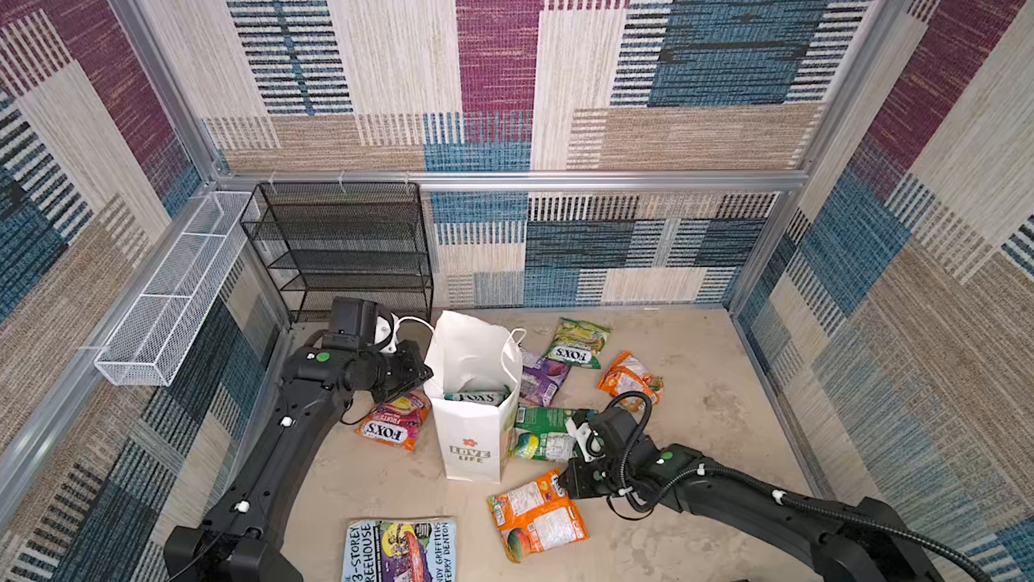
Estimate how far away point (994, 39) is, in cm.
61.7
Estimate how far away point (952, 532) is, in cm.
69.0
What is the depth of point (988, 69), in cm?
62.6
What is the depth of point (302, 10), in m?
0.746
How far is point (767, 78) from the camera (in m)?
0.853
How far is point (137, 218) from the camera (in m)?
0.759
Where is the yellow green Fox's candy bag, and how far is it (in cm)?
(575, 343), 112.4 cm
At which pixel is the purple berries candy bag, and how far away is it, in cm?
(542, 378), 106.9 cm
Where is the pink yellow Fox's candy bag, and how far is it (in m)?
(399, 420), 0.981 m
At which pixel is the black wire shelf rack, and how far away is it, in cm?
(321, 243), 110.5 cm
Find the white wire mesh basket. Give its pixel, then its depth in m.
(154, 341), 0.718 m
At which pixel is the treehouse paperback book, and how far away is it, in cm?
(384, 560), 81.4 cm
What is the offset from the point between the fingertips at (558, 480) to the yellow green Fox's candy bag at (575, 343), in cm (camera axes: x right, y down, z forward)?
7.6, -26.1, 26.3
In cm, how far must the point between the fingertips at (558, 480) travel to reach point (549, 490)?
2.4
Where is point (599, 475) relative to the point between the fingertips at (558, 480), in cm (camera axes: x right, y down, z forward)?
4.7, -4.1, -12.2
